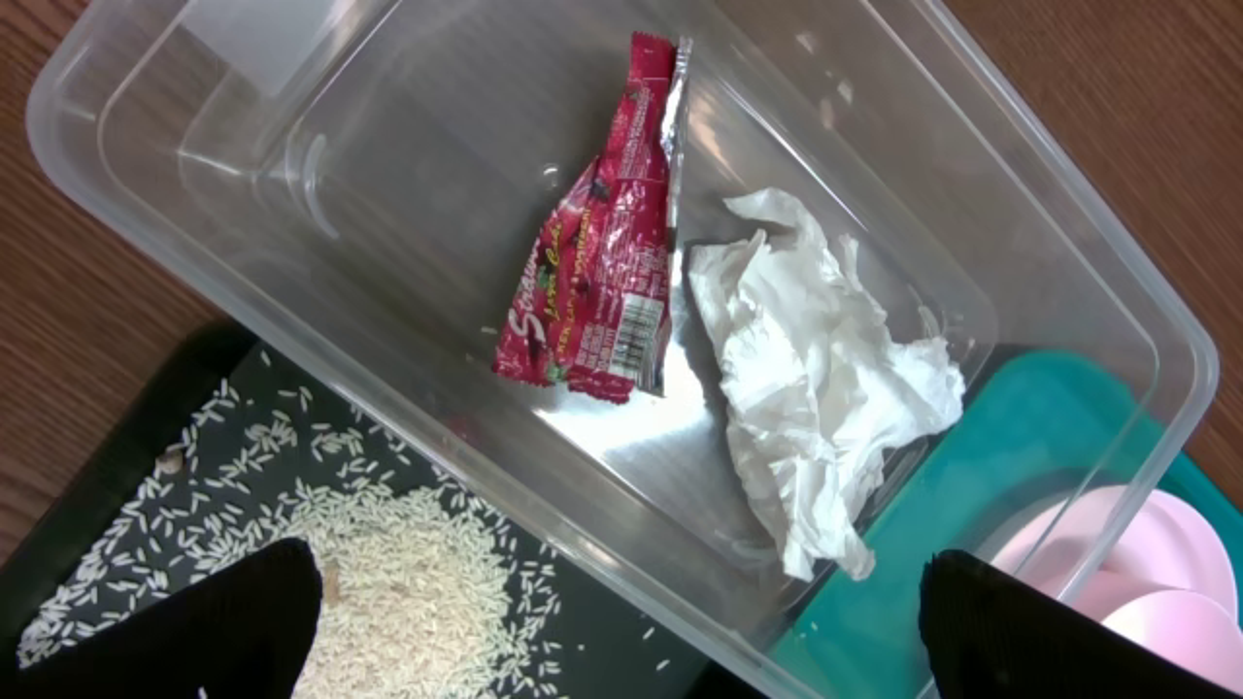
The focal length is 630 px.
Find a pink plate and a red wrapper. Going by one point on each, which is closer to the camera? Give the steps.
Pink plate: at (1168, 552), depth ≈ 34.4 cm
Red wrapper: at (585, 338), depth ≈ 25.3 cm
Compare the depths: 25.3 < 34.4
Closer: red wrapper
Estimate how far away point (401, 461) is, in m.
0.261
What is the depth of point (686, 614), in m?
0.194
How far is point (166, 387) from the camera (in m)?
0.233
